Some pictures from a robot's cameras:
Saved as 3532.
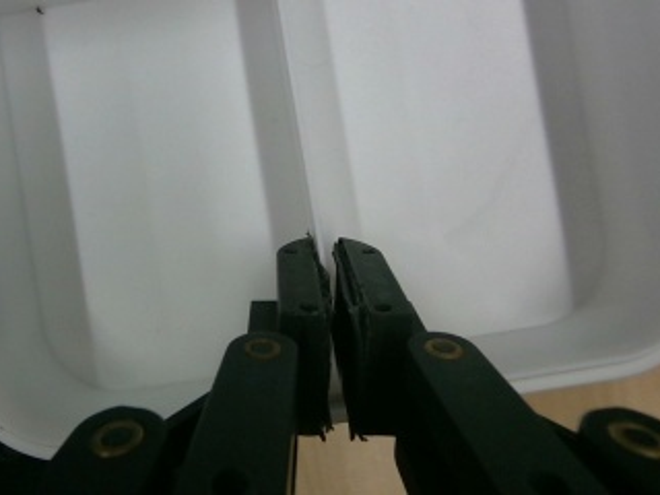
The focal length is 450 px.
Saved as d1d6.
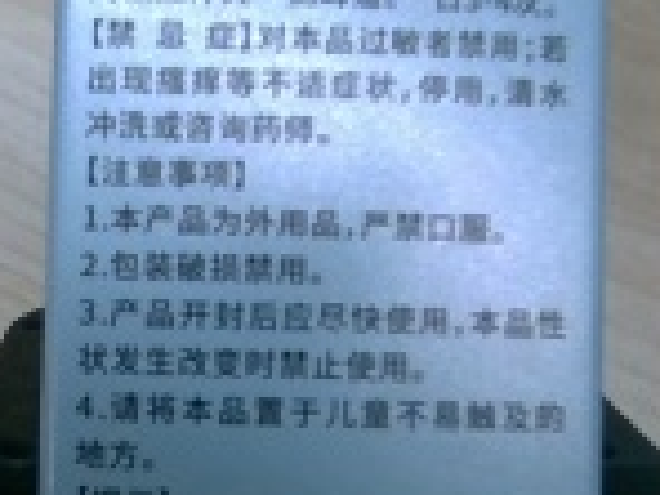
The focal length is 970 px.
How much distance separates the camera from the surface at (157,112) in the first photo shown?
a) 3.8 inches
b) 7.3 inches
b
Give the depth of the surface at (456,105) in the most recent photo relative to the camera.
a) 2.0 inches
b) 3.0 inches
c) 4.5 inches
b
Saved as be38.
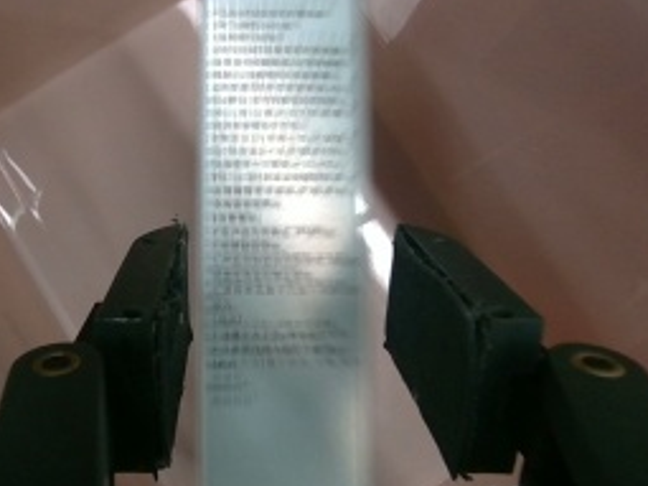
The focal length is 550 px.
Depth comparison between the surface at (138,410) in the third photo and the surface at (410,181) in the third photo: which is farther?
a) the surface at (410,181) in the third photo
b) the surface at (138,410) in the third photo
a
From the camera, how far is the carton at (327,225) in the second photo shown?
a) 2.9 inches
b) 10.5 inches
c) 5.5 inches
a
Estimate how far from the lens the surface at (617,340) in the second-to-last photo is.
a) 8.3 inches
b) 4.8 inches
a
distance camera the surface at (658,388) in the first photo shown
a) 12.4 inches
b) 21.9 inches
a
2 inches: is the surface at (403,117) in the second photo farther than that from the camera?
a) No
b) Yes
b
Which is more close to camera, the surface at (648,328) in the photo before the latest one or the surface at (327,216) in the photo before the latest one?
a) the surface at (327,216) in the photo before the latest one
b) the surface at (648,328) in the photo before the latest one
a
